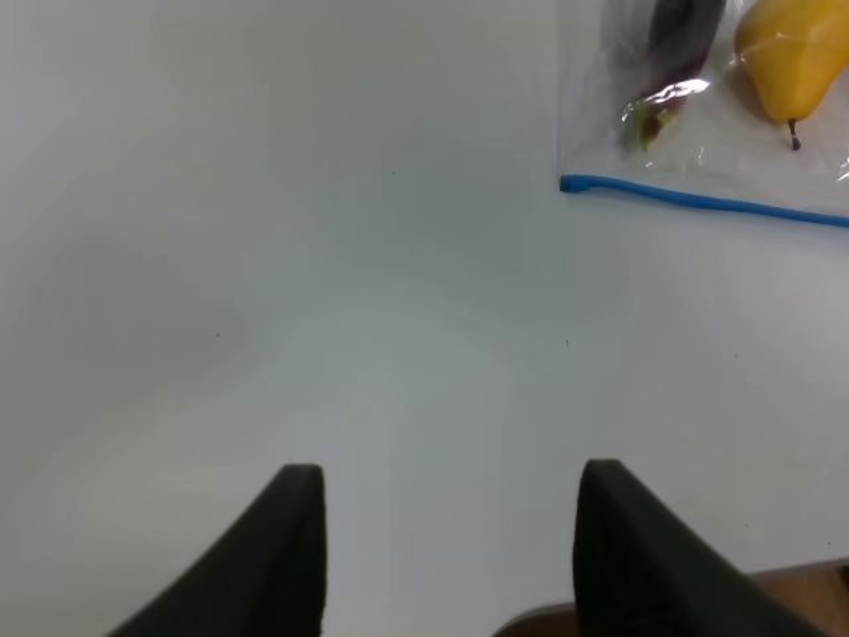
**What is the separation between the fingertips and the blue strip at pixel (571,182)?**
344 mm

